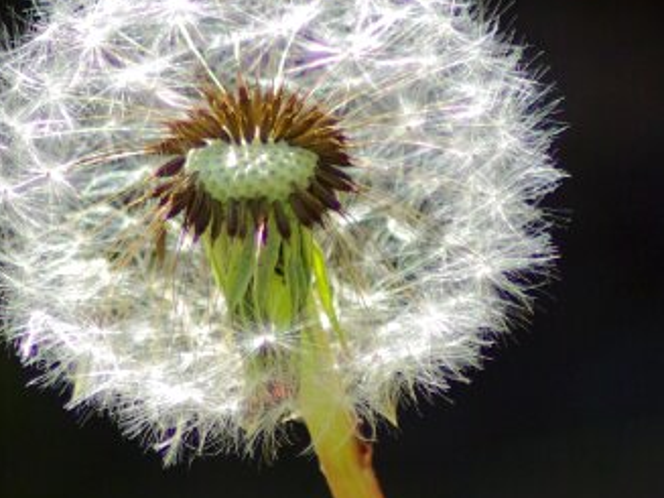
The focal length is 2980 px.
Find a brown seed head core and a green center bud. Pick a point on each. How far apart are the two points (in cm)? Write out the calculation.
Brown seed head core: at (248, 131), depth ~ 22.3 cm
Green center bud: at (250, 169), depth ~ 21.7 cm
Difference across the image ~ 0.3 cm
Depth difference = 22.3 - 21.7 = 0.6 cm
Distance = sqrt(difference across the image**2 + depth difference**2) = sqrt(0.3**2 + 0.6**2) = 0.7 cm
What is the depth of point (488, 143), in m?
0.249
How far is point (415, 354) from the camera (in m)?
0.233
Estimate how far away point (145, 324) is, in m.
0.235
